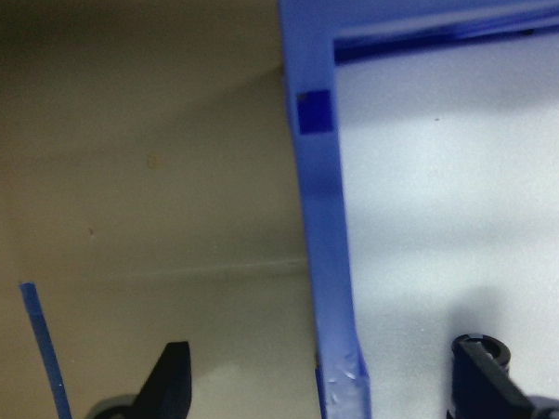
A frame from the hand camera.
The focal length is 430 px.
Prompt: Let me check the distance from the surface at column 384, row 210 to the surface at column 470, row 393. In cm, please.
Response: 10.8 centimeters

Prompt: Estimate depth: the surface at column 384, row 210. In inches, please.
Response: 8.6 inches

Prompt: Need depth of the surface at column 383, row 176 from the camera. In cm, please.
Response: 21.4 centimeters

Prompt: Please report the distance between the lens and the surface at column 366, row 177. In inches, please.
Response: 8.5 inches

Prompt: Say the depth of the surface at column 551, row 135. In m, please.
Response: 0.208 meters

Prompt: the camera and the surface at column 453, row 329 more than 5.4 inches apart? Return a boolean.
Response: true

